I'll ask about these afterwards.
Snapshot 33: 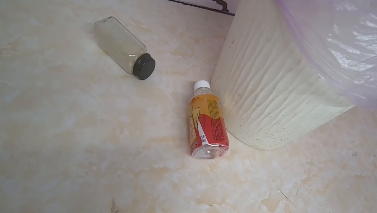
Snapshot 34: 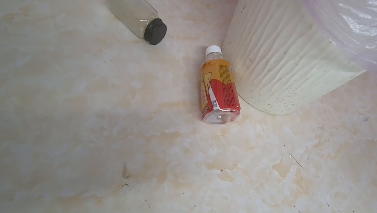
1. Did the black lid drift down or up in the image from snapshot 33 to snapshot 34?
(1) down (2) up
2
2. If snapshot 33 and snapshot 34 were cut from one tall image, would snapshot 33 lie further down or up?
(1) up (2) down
1
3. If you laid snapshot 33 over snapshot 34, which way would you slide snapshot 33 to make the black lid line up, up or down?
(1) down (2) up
2
